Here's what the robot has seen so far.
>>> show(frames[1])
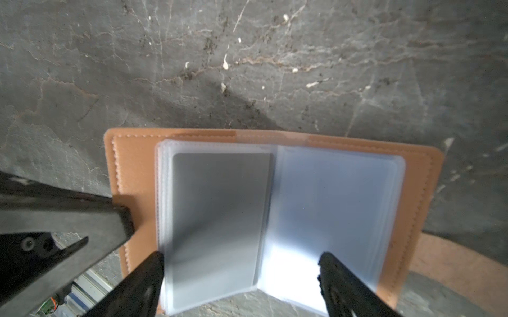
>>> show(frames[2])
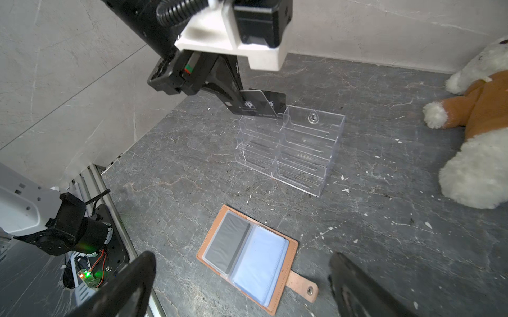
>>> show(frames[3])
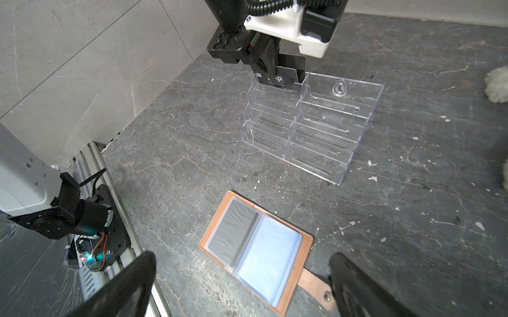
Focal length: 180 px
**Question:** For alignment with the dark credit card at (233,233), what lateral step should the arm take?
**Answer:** left 14 millimeters

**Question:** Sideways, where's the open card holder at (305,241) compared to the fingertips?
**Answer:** right 92 millimeters

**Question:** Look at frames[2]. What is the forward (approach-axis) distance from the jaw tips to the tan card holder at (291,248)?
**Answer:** 136 millimeters

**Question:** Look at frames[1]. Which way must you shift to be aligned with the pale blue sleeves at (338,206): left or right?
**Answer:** right

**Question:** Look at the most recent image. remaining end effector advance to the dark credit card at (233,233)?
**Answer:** 148 millimeters

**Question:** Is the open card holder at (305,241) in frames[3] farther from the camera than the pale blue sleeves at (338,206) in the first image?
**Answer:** yes

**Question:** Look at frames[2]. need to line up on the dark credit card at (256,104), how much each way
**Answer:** right 20 millimeters, up 41 millimeters

